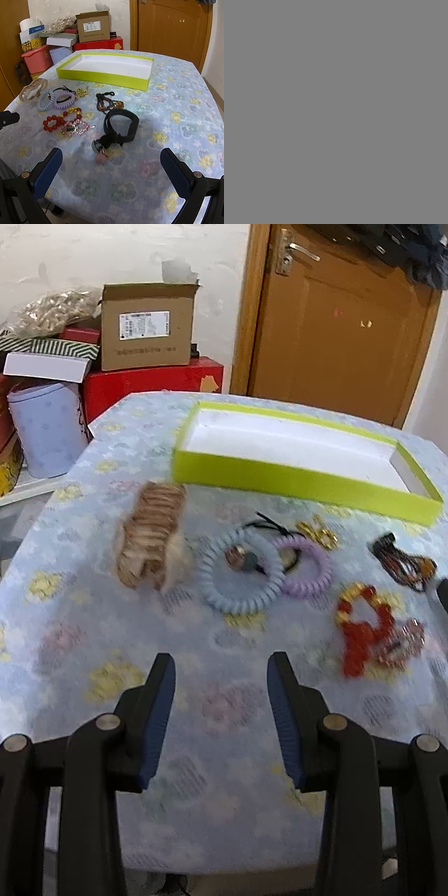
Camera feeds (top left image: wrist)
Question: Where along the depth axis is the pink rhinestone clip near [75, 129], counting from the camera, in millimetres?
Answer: 195 millimetres.

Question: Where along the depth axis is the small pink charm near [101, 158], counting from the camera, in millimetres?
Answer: 154 millimetres.

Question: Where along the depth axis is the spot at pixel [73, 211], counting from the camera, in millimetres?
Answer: 106 millimetres.

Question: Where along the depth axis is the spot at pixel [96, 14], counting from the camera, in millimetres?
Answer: 656 millimetres.

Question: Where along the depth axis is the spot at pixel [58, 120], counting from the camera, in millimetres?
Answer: 205 millimetres.

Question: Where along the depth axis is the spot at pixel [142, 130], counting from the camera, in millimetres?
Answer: 197 millimetres.

